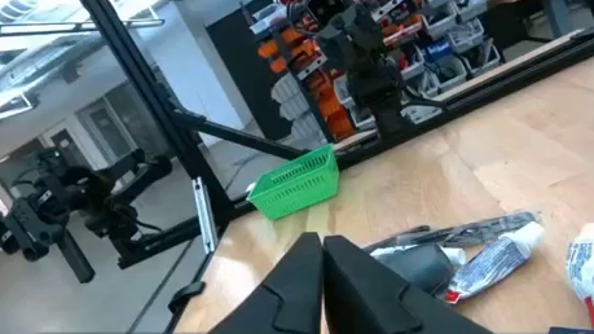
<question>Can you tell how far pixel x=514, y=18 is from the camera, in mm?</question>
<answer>Maybe 2102 mm.</answer>
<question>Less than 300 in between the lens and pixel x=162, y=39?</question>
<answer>Yes.</answer>
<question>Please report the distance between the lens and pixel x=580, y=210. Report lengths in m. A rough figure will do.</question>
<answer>0.38 m from the camera.</answer>
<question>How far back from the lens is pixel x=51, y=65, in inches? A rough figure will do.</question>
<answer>About 159 in.</answer>
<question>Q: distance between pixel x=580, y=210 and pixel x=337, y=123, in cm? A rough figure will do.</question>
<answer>About 216 cm.</answer>
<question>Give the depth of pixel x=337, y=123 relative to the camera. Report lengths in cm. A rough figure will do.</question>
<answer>Looks like 252 cm.</answer>
